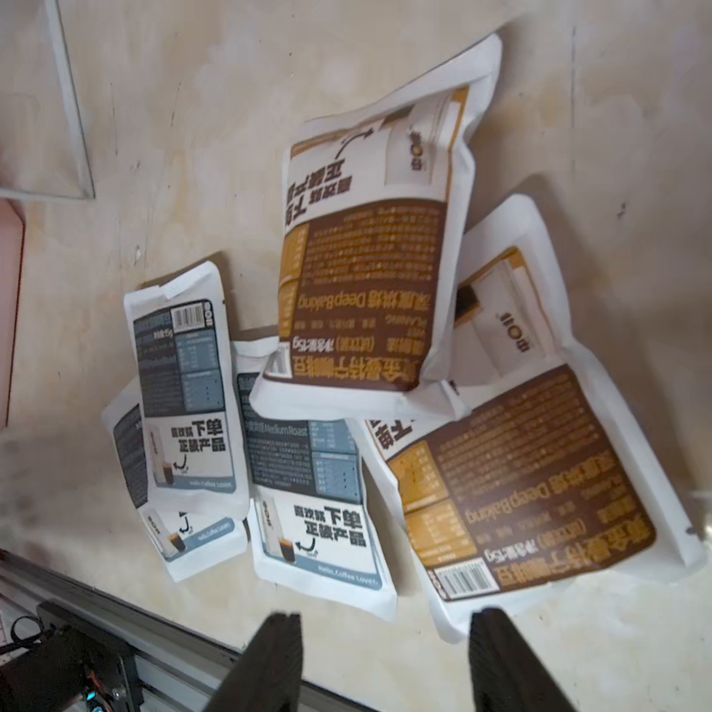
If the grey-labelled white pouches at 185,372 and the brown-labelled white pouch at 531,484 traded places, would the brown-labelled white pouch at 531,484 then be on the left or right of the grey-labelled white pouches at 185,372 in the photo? Left.
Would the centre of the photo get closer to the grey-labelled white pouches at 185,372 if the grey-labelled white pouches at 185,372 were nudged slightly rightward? Yes.
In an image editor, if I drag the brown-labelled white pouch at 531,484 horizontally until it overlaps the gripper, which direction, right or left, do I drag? Left.
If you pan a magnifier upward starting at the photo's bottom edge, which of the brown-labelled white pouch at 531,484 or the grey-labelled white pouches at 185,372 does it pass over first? The brown-labelled white pouch.
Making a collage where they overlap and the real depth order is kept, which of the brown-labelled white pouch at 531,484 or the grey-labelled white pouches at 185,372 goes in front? The brown-labelled white pouch.
